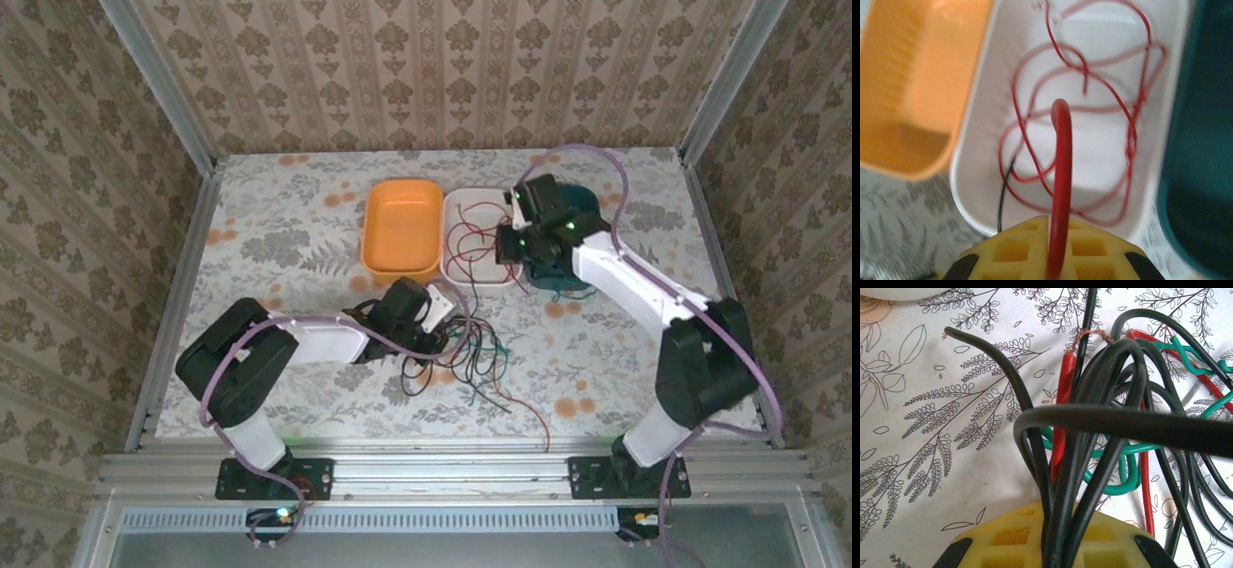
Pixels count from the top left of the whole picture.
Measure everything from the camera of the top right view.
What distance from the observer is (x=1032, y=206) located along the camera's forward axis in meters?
0.238

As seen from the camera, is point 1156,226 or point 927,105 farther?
point 927,105

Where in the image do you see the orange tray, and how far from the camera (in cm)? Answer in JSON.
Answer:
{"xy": [911, 81], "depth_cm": 30.4}

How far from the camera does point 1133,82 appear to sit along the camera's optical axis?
0.746 feet

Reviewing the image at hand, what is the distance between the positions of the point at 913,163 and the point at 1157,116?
25.9 cm

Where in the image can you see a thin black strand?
(1002, 196)

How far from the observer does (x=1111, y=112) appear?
0.230 m

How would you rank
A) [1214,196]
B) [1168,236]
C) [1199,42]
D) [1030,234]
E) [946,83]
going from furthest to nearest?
[946,83] > [1199,42] > [1214,196] > [1168,236] > [1030,234]

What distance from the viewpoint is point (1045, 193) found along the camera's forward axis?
237 millimetres

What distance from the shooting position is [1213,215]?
193mm

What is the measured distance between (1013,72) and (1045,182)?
0.414 feet

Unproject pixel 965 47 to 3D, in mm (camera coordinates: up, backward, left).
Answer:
(117, -290, 103)

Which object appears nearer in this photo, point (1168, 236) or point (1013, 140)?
point (1168, 236)

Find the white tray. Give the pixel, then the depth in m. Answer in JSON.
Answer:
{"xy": [970, 175], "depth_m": 0.214}

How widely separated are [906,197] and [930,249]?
73 millimetres

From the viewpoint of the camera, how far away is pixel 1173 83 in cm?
15.9

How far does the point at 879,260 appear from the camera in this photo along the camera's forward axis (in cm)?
28.6

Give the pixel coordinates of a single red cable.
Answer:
(1061, 175)

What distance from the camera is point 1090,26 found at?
0.812ft

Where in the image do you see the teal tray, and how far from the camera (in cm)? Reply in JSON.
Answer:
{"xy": [1199, 146], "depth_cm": 20.3}

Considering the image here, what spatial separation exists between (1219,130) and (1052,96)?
0.528 ft

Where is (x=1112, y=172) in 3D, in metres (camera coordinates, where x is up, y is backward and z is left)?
(-0.032, -0.221, -0.064)
